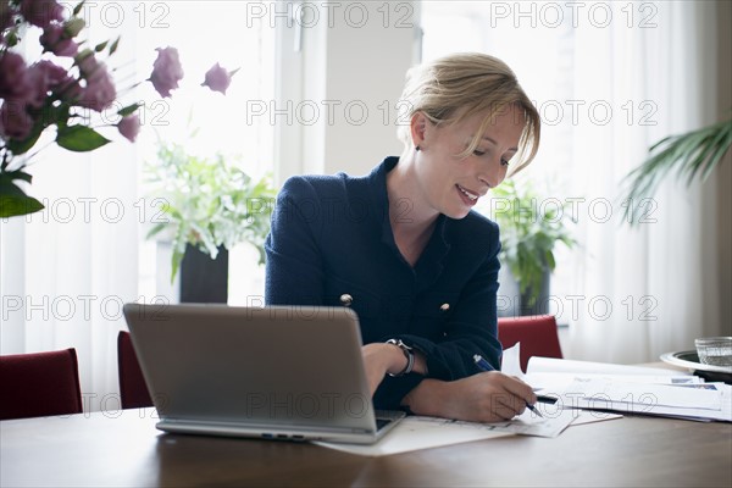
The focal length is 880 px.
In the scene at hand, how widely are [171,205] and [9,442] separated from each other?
155cm

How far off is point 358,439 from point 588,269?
265 centimetres

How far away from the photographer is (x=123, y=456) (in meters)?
1.22

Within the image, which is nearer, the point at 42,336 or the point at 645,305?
the point at 42,336

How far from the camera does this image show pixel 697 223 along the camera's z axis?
399 centimetres

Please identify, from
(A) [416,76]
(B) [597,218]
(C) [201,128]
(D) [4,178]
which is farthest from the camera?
(B) [597,218]

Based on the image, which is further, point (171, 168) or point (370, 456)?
point (171, 168)

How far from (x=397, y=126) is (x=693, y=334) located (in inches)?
72.6

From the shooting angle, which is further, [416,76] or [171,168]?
[171,168]

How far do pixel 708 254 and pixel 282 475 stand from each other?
135 inches

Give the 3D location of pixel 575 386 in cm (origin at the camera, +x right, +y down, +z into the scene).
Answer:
(43, 29, 178)

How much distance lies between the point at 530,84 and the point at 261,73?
4.29 ft

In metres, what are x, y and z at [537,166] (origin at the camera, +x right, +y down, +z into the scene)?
(0.76, -0.35, 3.90)

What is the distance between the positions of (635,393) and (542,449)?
48 cm

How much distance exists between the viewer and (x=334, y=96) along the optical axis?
2996mm

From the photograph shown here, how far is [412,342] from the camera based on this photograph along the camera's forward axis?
1.59 meters

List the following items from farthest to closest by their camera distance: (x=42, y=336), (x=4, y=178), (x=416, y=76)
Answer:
(x=42, y=336)
(x=416, y=76)
(x=4, y=178)

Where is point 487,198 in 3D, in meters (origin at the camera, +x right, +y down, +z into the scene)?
(0.51, -0.19, 3.70)

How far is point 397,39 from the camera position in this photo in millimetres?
3094

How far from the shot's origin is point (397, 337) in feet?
5.47

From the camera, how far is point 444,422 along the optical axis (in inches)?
57.5

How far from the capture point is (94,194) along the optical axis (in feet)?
8.38

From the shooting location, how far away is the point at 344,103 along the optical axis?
3012 mm
